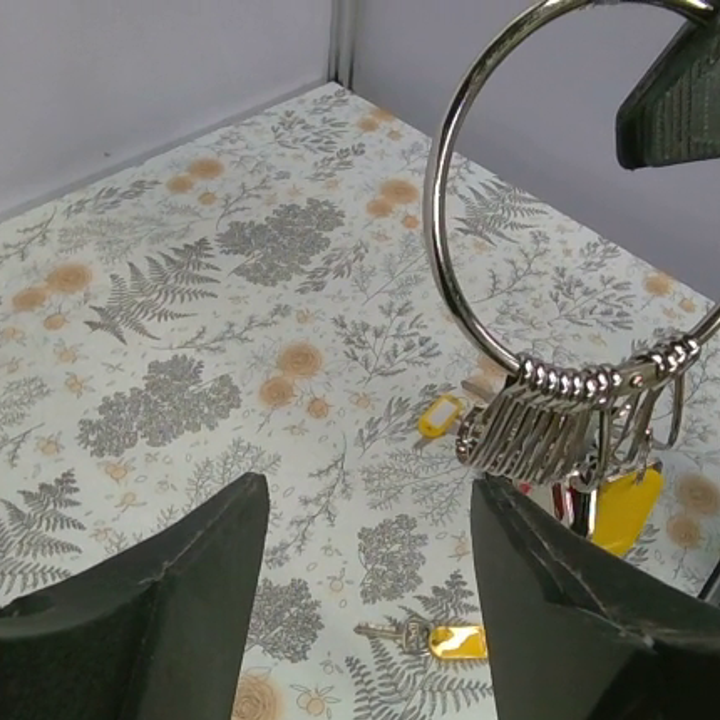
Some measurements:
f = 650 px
### Turning the photo 90 degrees so its right edge becomes the bottom, would the yellow tag at (x=454, y=643) be below or above the gripper? Return JSON.
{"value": "below"}

### Swiping the yellow-tagged key at (x=447, y=409) away from the gripper: left or right, from the camera's view? Return JSON.
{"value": "right"}

### Which of the yellow tag at (x=454, y=643) or the yellow-tagged key at (x=447, y=409) sits with a smaller gap to the image's lower border? Return JSON.
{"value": "the yellow tag"}

